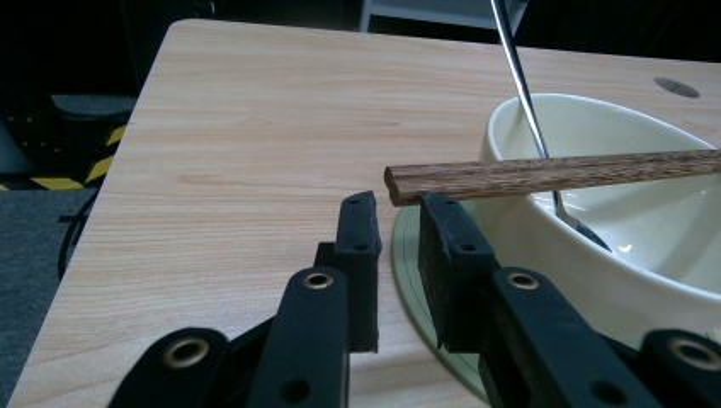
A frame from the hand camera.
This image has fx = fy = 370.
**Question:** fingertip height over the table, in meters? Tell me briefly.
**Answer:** The tips are 0.063 m up.

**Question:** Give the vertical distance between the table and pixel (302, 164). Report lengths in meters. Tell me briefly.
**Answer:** It's 0.000 m up.

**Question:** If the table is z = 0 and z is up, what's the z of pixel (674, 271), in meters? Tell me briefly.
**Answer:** It's 0.027 m up.

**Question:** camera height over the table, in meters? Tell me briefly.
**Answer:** It's 0.144 m up.

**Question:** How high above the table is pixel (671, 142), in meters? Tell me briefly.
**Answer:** It's 0.066 m up.

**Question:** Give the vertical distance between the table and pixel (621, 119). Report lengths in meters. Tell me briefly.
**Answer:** Its height is 0.066 m.

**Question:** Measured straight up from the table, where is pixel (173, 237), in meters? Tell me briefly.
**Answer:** It's 0.000 m up.

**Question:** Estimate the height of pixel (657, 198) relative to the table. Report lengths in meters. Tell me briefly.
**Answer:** It's 0.043 m up.

